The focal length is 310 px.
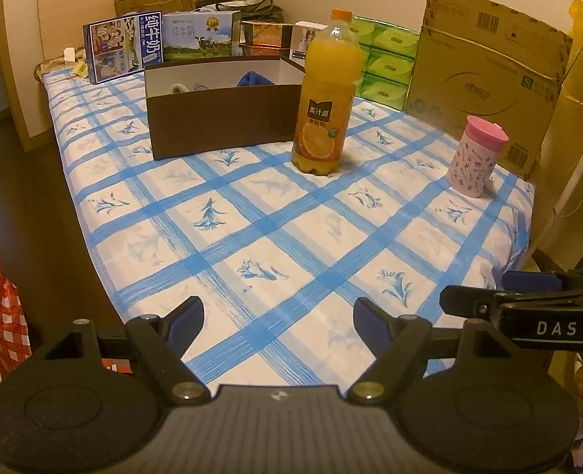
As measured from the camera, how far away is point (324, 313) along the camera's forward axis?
0.324 meters

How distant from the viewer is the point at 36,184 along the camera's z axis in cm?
119.8

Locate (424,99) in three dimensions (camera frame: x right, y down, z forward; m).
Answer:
(0.373, -0.377, 0.742)

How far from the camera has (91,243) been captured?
348 mm

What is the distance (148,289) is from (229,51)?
3.185ft

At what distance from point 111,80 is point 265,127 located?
0.709m

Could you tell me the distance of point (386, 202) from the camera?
479 millimetres

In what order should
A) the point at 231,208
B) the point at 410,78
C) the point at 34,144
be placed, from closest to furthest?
the point at 231,208, the point at 410,78, the point at 34,144

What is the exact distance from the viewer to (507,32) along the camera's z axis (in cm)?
46.4

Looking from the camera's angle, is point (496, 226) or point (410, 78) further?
point (410, 78)

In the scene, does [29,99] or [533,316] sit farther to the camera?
[29,99]

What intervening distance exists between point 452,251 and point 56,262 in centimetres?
125.4

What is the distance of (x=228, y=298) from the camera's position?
0.322 meters

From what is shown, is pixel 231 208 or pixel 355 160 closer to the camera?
pixel 231 208

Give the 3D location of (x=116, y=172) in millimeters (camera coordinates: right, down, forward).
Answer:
(-298, -109, 457)

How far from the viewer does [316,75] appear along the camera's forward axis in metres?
0.409

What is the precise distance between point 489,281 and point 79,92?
46.20 inches

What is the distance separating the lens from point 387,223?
44.2 cm

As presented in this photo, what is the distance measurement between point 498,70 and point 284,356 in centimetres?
76.1

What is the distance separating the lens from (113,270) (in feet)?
1.056

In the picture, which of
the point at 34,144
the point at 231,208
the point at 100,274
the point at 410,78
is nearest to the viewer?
the point at 100,274

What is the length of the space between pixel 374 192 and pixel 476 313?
14.24 inches

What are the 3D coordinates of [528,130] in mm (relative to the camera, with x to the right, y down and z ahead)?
(583, -252, 554)
